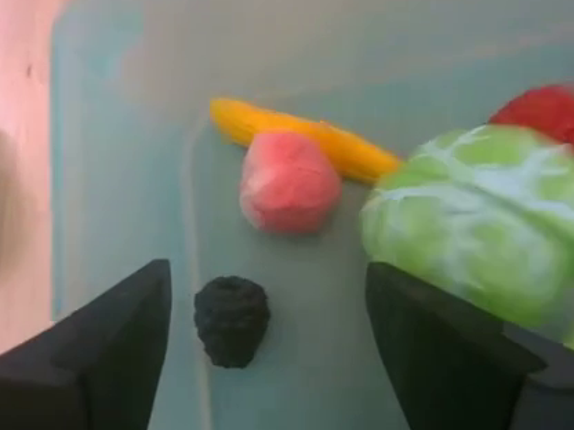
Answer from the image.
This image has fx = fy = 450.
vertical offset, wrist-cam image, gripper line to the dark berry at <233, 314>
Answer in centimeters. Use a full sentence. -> From the hand camera's perspective, the dark berry at <233, 314> is offset from the gripper centerline by 1.7 centimeters down.
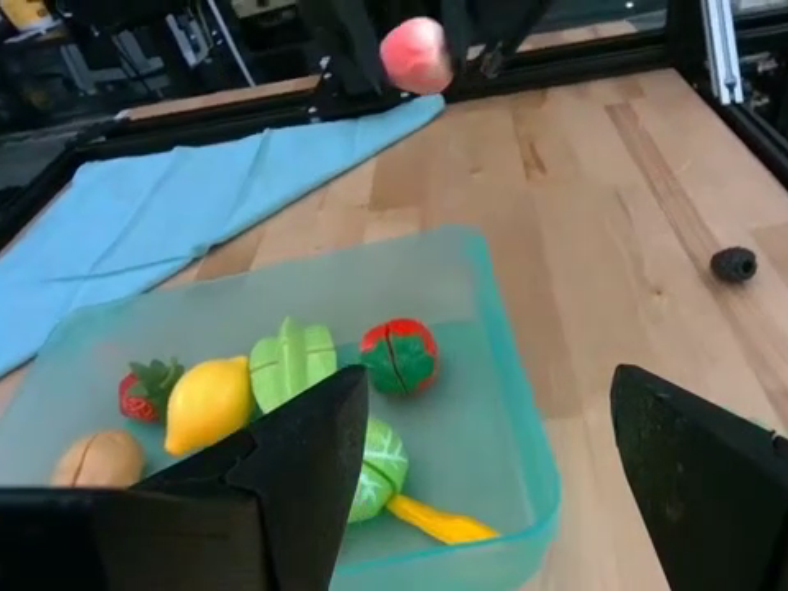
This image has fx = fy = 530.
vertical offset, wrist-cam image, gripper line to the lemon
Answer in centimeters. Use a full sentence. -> From the hand camera's perspective, the lemon is offset from the gripper centerline by 9.4 centimeters down.
